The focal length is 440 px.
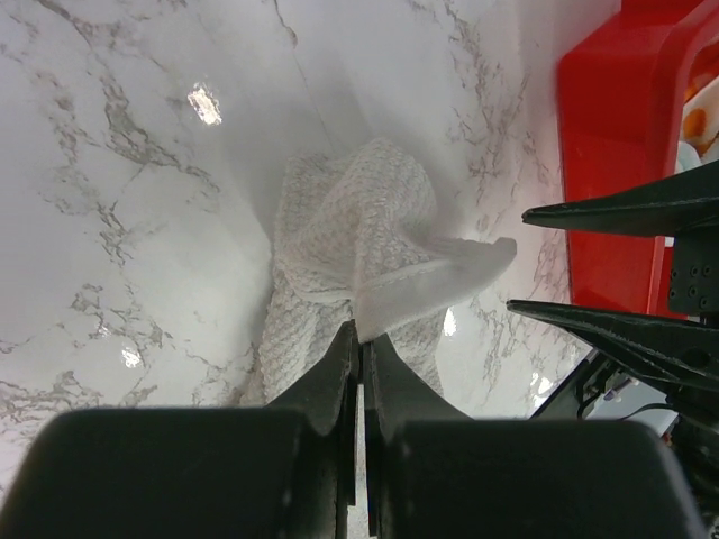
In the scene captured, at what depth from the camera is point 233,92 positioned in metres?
0.169

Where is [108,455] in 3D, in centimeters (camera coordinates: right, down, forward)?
(-1.9, 1.3, 3.2)

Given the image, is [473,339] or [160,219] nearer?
[160,219]

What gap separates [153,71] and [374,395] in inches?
5.39

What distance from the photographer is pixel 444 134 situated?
24.2 cm

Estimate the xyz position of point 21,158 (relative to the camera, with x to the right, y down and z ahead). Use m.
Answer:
(-0.109, -0.036, 0.138)

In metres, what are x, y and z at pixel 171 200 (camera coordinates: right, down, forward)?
(-0.076, -0.028, 0.170)

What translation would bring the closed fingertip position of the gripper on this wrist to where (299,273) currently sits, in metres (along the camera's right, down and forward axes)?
(-0.028, -0.018, 0.044)

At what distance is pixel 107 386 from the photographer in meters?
0.183

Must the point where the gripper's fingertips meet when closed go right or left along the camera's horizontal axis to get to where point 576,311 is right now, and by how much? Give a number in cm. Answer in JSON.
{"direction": "right", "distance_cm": 9.5}

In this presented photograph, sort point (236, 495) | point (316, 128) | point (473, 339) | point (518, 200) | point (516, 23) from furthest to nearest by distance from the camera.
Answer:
point (473, 339) > point (518, 200) > point (516, 23) > point (316, 128) > point (236, 495)

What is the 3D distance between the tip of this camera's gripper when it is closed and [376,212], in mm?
39

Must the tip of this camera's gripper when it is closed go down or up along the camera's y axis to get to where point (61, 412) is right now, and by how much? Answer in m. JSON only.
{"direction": "down", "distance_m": 0.039}

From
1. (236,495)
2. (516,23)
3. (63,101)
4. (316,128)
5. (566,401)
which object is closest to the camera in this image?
(236,495)

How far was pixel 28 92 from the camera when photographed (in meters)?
0.134

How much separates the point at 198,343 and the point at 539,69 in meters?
0.251

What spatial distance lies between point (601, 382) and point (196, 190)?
21.53 inches

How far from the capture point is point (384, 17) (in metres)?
0.195

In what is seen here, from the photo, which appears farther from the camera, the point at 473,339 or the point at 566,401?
the point at 566,401

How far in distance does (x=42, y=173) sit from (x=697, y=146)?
474 mm

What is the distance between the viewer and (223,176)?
0.179 m

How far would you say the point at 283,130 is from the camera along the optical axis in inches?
7.35

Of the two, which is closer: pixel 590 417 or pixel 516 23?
pixel 516 23

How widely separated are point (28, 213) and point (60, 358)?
0.190ft

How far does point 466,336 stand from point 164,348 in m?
0.219

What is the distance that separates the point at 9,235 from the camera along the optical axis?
0.144m

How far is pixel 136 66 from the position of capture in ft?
0.483
